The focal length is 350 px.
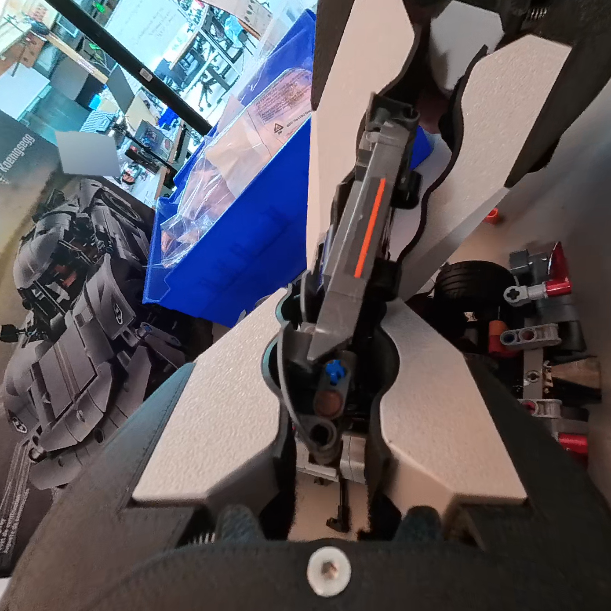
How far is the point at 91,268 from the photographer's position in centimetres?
36.6

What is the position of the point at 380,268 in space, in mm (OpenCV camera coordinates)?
(22, -10, 101)

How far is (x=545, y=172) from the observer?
224 mm

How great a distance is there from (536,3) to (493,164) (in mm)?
49

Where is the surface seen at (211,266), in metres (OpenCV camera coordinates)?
(-0.083, -0.034, 0.328)

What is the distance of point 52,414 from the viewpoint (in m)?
0.28

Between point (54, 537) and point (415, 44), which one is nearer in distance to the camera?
point (54, 537)

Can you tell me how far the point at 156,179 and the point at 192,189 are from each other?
112.27 inches

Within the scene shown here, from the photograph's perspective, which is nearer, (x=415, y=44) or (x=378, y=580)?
(x=378, y=580)

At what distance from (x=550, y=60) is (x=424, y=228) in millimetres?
59

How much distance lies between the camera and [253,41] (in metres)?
4.32

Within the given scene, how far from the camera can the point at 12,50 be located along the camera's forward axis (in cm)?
532.7

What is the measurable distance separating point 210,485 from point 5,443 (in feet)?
0.89

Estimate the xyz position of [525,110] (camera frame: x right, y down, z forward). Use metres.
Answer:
(0.069, -0.060, 0.109)

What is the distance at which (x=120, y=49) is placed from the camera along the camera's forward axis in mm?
1110

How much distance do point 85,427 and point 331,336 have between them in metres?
0.29

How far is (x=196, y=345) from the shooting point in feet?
1.36

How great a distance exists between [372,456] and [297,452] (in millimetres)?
140

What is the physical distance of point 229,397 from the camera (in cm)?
8.3

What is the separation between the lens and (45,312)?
0.31m
